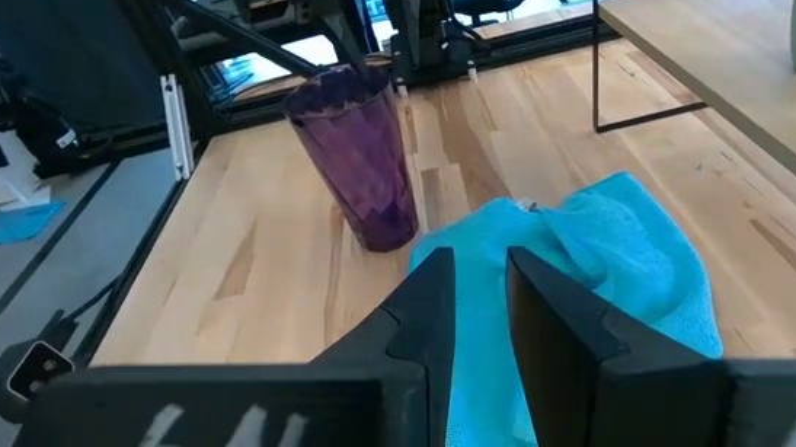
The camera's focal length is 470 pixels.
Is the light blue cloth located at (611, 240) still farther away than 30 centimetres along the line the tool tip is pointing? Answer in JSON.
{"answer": false}
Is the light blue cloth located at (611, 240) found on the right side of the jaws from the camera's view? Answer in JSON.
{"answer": true}
